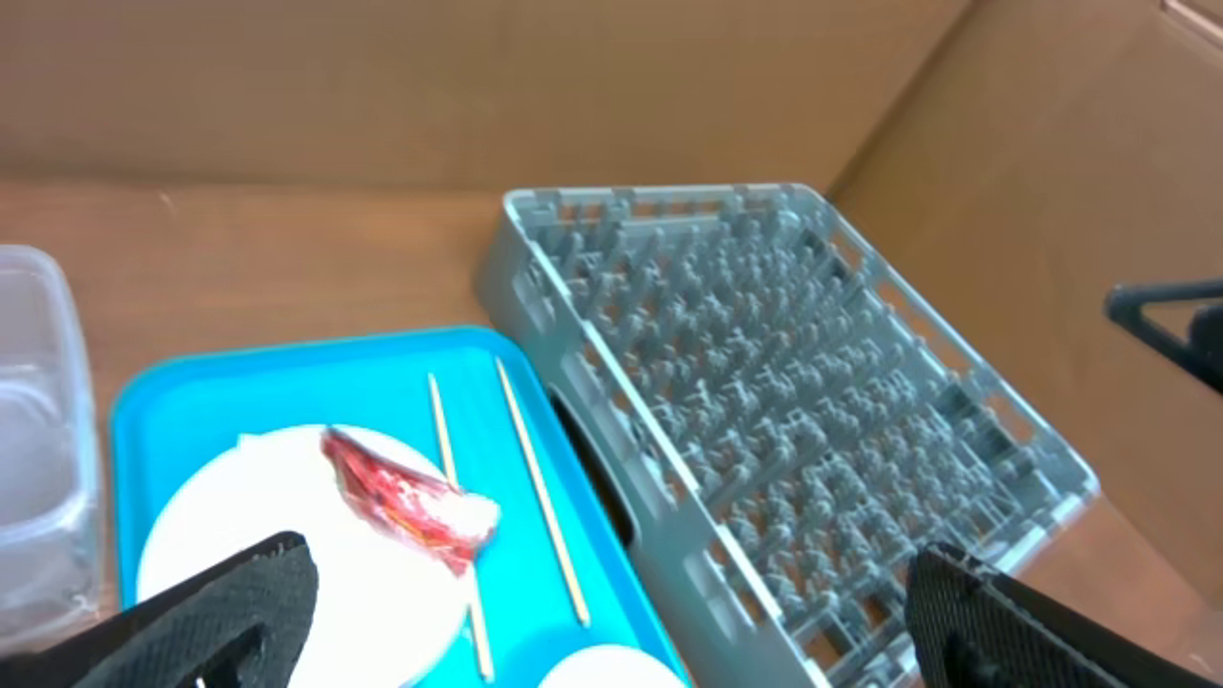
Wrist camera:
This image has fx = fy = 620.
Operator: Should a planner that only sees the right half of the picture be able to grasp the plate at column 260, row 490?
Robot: No
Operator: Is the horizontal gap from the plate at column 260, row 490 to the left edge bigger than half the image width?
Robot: No
